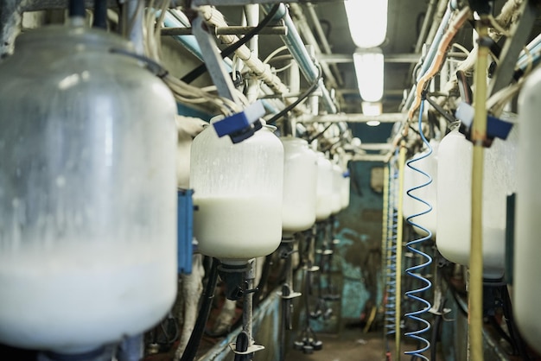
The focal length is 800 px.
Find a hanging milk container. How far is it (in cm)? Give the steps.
Pixel: (528, 214)
Endpoints: (528, 341), (533, 72)
Span in the image = √((533 − 528)² + (341 − 72)²) = 269 px
Real span ≈ 37.3 cm
Distance from the camera = focal length × real span / span in the image = 800 × 37.3 / 269 = 110.9 cm
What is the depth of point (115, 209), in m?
1.078
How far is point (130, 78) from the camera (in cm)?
110.9
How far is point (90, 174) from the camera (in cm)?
106.7
